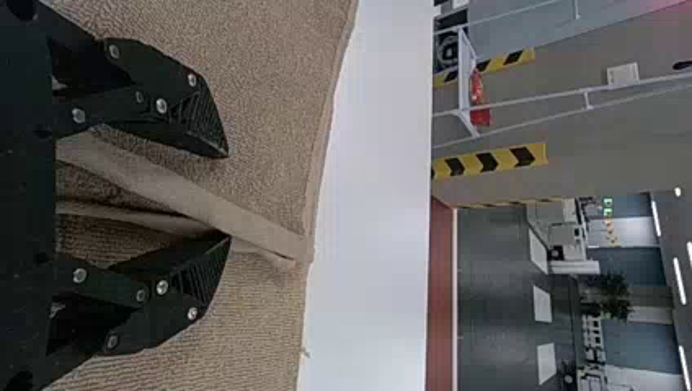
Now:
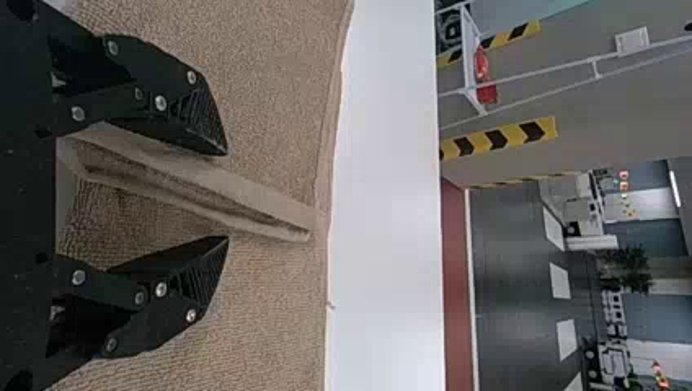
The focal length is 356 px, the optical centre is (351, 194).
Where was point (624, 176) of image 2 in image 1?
[608, 204]
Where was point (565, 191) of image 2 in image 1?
[551, 215]
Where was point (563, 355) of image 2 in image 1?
[542, 379]
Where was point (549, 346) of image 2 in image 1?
[528, 369]
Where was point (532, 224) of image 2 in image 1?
[518, 244]
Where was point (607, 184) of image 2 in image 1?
[592, 210]
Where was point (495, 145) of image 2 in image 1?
[485, 168]
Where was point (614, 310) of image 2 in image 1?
[593, 335]
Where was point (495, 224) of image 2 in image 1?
[481, 244]
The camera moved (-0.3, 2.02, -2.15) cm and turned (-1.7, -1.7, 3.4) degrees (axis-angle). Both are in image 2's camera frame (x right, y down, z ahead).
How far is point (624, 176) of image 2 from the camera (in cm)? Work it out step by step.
In image 1: (608, 204)
Lens distortion: small
With the camera's turn undone = (608, 204) rotated by (1.7, 1.7, -3.4) degrees = (624, 178)
Shift in y = 178 − 176 = 2 px, too small to triangulate
Depth ≈ 983.1 cm
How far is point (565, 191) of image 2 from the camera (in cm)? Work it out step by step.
In image 1: (551, 215)
Lens distortion: small
With the camera's turn undone = (551, 215) rotated by (1.7, 1.7, -3.4) degrees = (566, 192)
Shift in x = 566 − 565 = 1 px, too small to triangulate
Depth ≈ 614.9 cm
